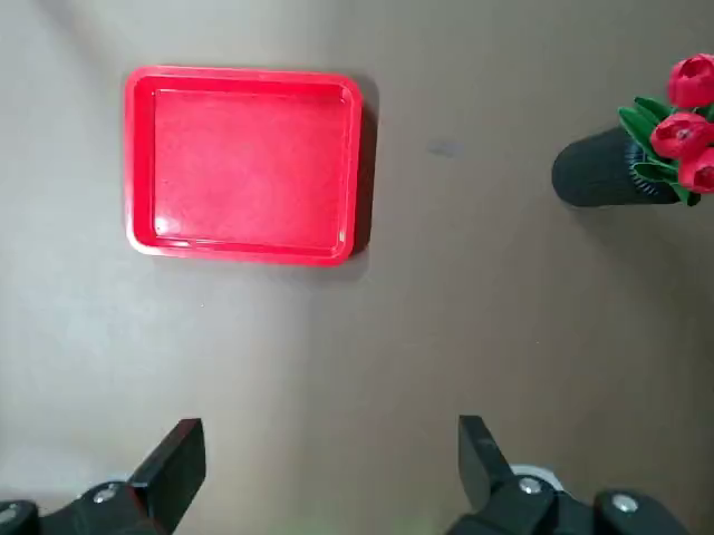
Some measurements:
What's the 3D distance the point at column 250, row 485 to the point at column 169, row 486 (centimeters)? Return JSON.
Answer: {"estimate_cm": 66.6}
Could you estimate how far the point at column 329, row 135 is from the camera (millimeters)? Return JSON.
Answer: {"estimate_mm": 622}
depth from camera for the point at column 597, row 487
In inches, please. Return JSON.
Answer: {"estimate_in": 26.6}
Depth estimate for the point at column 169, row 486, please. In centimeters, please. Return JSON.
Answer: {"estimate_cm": 11.3}
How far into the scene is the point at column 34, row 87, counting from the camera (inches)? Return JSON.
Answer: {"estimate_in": 24.9}
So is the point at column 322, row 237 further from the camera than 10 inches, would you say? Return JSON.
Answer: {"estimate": true}
